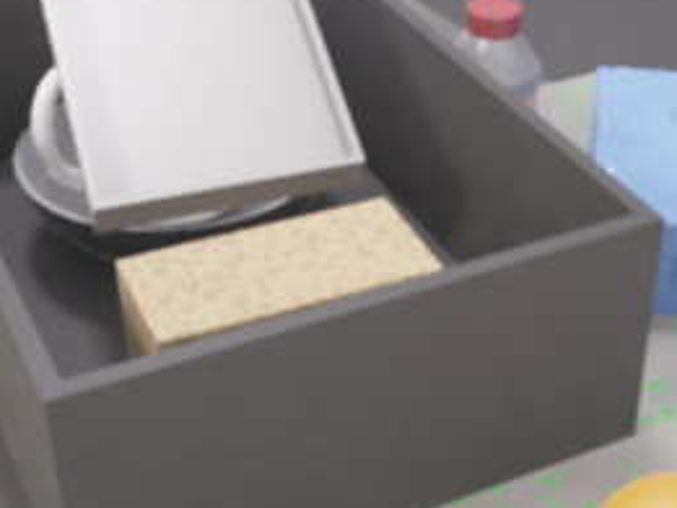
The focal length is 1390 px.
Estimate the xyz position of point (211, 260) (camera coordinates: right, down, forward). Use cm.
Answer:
(-5.3, 0.3, 58.7)

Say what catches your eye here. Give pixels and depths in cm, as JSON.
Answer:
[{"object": "tray", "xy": [193, 71], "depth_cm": 69.2}]

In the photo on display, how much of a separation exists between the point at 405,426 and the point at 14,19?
378 millimetres

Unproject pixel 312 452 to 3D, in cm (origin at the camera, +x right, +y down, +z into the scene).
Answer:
(-1.0, 7.8, 55.1)

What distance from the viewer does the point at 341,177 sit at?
0.659 metres

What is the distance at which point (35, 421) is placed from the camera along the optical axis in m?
0.519

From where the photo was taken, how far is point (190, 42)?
0.701 metres

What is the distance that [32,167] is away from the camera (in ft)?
2.509

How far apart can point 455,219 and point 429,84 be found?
7.3 centimetres

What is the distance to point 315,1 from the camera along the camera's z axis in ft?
2.756

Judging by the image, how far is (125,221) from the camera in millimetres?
640

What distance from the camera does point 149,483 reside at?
0.522m

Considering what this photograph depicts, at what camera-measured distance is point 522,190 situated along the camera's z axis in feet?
2.164
